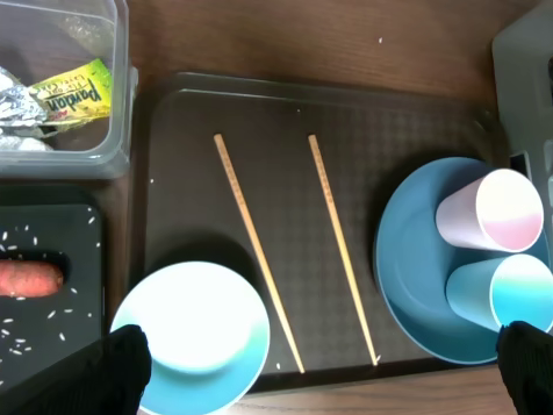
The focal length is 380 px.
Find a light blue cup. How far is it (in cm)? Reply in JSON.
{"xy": [502, 290], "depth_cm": 37.1}
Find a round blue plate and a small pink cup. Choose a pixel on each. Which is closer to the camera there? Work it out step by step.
Round blue plate: at (417, 259), depth: about 40.2 cm
Small pink cup: at (489, 214), depth: about 36.3 cm
Depths: 36.3 < 40.2
Closer: small pink cup
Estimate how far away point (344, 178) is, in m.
0.40
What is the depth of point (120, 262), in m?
0.33
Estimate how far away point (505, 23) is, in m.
0.49
